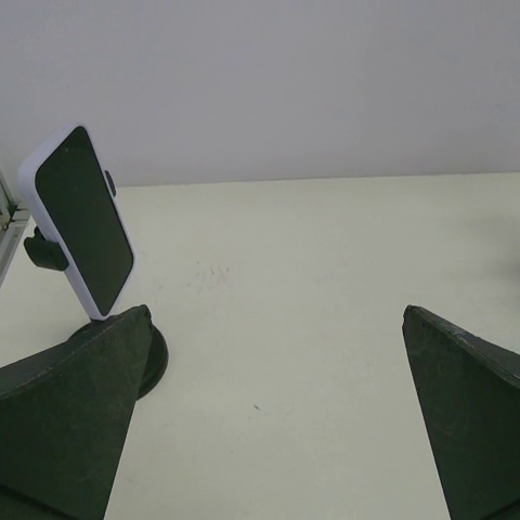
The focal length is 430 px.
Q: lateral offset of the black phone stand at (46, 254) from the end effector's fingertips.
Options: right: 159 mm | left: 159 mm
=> left: 159 mm
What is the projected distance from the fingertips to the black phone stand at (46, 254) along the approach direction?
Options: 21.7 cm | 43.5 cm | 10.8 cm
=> 10.8 cm
